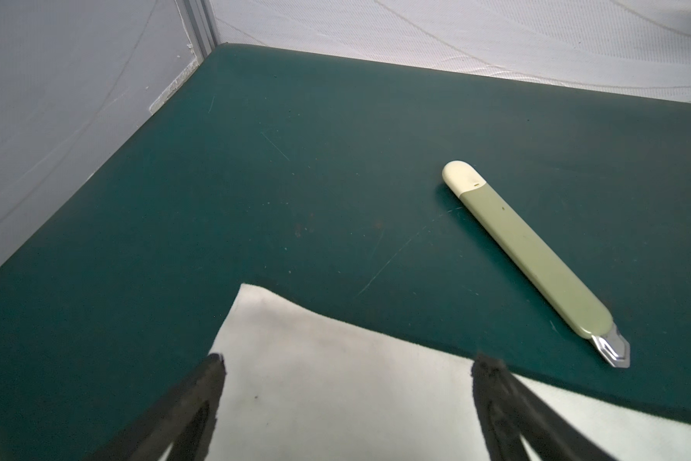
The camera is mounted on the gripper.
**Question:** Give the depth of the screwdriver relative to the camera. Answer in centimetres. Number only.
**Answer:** not in this picture

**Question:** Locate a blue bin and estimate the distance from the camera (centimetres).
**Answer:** blue bin not found

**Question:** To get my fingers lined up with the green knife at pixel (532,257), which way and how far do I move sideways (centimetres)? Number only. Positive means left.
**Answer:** -12.6

